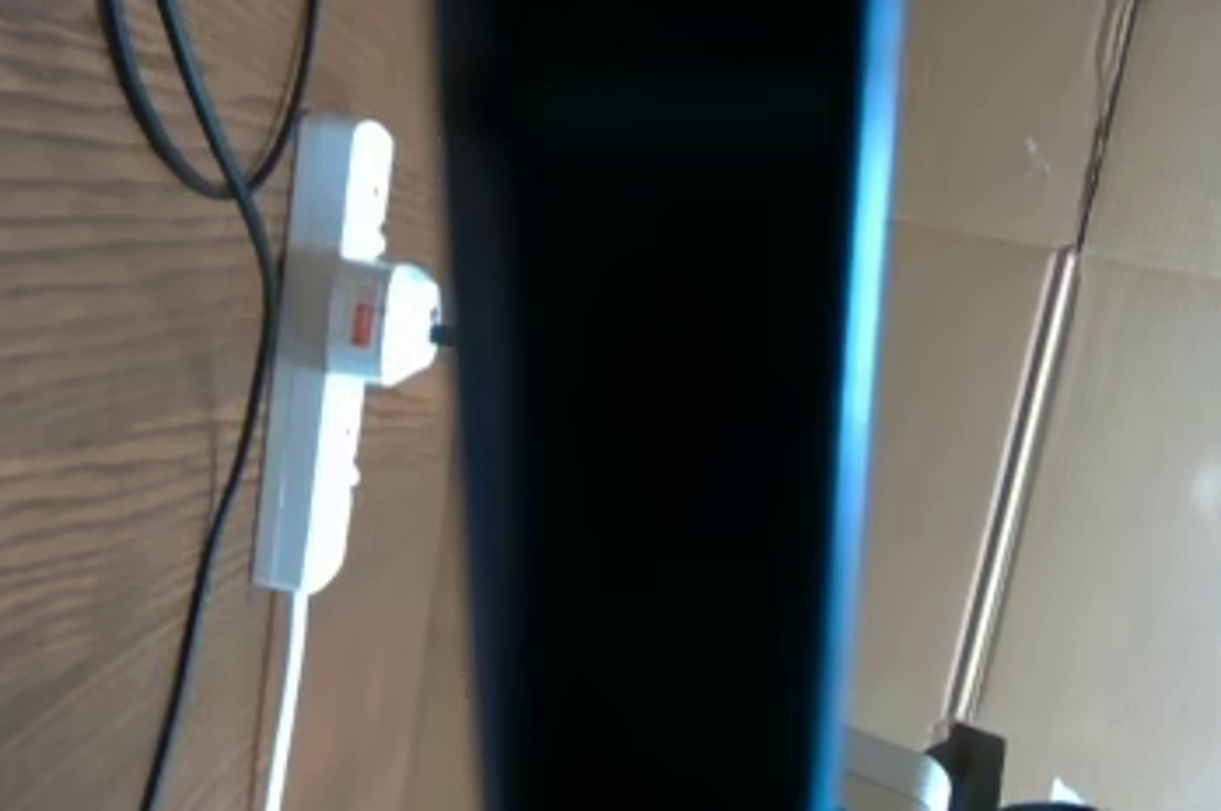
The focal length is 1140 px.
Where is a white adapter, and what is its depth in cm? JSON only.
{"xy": [358, 316], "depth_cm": 45.7}
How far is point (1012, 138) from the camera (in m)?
0.841
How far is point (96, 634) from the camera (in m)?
0.367
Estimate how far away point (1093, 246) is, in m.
0.853
